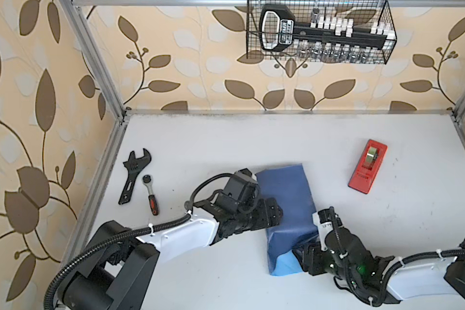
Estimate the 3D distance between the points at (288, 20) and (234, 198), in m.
0.433
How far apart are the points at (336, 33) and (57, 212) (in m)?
0.832
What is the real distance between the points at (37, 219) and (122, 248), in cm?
49.8
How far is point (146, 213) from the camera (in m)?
0.995
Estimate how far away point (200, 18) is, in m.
0.993
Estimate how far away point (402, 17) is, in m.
0.987
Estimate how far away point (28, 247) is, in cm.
81.8
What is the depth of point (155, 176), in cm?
106.6
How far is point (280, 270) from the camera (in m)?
0.883
